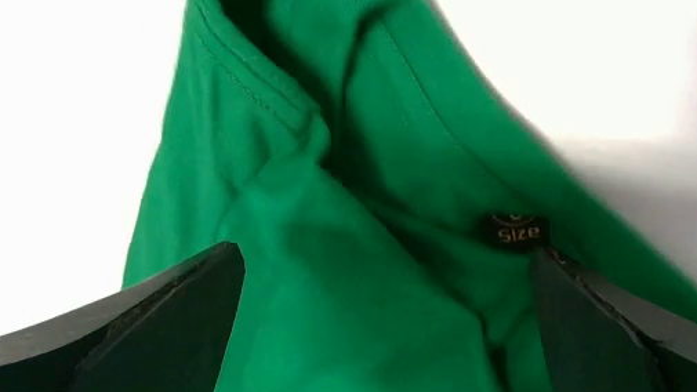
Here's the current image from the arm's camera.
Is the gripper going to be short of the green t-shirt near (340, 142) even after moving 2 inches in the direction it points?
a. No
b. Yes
a
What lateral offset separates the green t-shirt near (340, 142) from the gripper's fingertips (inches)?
0.6 inches to the left
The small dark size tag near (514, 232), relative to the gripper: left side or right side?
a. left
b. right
b
